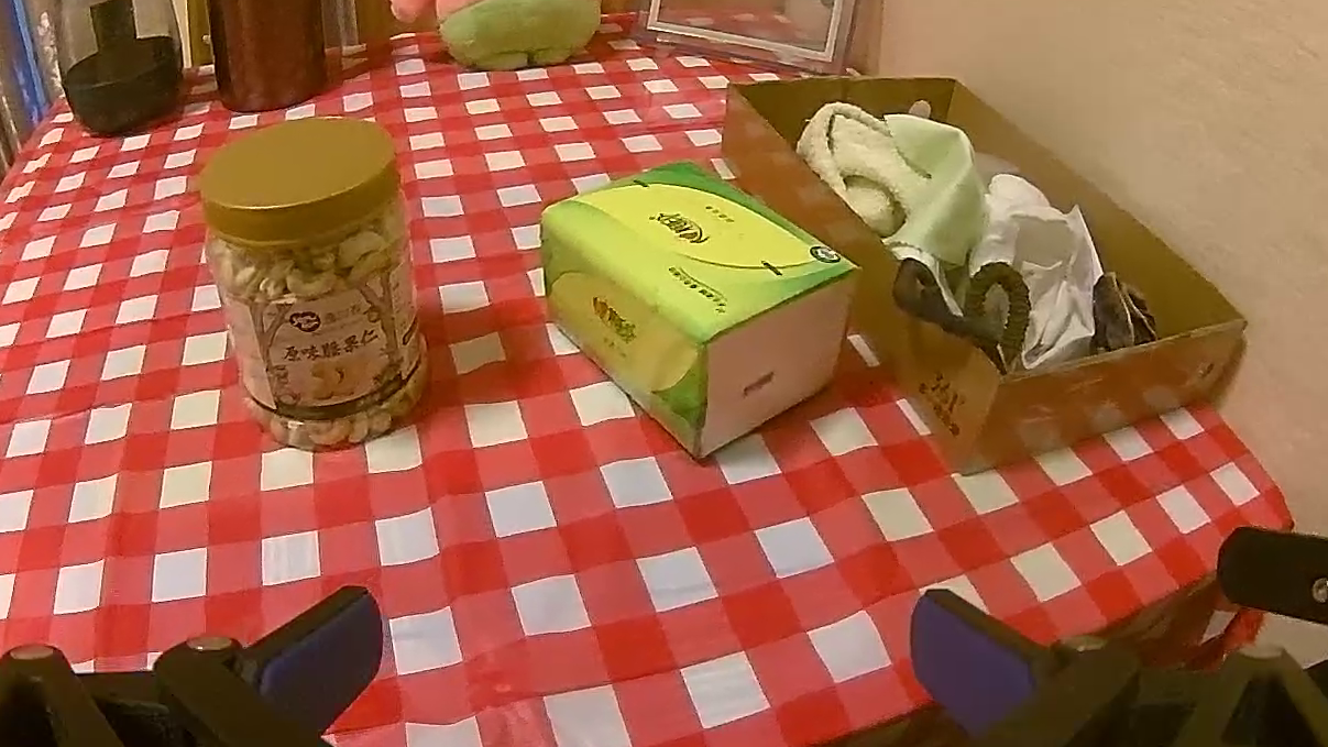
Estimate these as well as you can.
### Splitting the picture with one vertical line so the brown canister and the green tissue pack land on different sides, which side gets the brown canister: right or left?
left

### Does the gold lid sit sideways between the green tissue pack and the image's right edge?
no

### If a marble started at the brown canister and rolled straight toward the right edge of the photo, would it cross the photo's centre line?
yes

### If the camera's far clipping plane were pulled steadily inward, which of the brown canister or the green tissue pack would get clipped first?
the brown canister

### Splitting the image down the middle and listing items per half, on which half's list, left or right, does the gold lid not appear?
right

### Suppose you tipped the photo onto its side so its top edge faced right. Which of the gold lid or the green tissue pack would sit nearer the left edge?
the green tissue pack

